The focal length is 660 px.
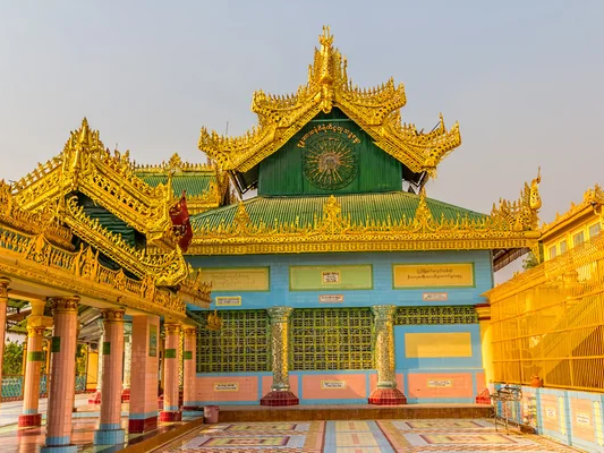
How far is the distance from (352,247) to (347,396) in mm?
4763

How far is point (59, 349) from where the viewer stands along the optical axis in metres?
11.2

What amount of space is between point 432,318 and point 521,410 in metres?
5.65

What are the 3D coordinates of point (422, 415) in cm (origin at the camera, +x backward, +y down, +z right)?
(-1933, 554, 353)

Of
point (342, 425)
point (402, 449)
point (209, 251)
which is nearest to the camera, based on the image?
point (402, 449)

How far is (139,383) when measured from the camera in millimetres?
14127

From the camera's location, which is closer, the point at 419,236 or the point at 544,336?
the point at 544,336

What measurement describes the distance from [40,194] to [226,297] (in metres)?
8.69

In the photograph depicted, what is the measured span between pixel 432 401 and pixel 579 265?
979 centimetres

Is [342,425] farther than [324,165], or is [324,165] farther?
[324,165]

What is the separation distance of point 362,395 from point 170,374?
6690 millimetres

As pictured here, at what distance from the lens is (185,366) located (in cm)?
1985

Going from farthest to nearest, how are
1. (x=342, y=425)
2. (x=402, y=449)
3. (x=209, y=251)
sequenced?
(x=209, y=251) → (x=342, y=425) → (x=402, y=449)

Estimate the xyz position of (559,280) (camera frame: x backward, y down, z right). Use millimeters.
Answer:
(-13322, 1093, 5227)

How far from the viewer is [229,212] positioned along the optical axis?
2325 cm

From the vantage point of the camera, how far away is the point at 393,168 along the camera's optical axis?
79.4 feet

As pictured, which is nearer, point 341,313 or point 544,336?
point 544,336

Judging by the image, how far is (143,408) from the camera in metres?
14.1

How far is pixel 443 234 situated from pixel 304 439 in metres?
8.64

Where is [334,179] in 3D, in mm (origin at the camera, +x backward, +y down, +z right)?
(-24076, -1717, 1200)

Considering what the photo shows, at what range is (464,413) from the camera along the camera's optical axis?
19.2 meters

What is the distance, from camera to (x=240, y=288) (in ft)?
71.0

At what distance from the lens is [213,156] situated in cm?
2430
